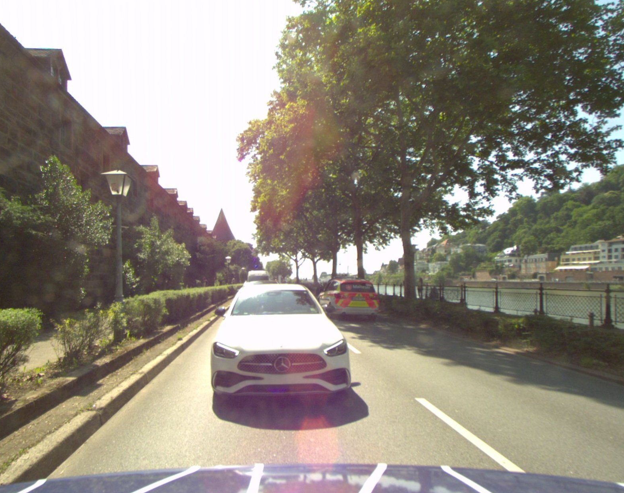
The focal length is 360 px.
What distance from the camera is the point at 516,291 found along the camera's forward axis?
15578mm

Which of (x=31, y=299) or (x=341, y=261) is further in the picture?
(x=341, y=261)

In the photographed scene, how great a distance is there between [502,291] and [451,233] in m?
17.6

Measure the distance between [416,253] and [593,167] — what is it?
29.7ft

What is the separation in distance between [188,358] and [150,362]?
1.24 m

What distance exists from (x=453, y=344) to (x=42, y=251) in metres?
11.3

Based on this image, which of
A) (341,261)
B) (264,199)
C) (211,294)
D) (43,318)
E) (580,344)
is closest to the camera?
(580,344)

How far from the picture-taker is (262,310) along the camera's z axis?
7.49 metres

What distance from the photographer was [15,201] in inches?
412

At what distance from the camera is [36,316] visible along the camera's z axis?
1092 cm

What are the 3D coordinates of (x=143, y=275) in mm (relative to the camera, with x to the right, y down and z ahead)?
(-9838, 1676, 19717)

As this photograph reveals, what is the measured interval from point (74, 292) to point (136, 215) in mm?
12571

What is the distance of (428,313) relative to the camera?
13.7 meters

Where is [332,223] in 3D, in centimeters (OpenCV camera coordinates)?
(208, -266, 4599)

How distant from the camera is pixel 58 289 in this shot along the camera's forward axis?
31.8ft

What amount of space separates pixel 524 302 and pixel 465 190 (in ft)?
41.5

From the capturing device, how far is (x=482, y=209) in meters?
28.5

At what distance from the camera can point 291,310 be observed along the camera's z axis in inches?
255

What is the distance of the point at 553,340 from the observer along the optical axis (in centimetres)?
803

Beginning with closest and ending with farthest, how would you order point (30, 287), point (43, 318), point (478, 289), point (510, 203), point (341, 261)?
point (30, 287) < point (43, 318) < point (478, 289) < point (510, 203) < point (341, 261)

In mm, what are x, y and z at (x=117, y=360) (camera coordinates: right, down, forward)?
(-3226, 1858, 5420)

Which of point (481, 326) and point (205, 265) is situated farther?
point (205, 265)

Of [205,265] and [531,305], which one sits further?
[205,265]
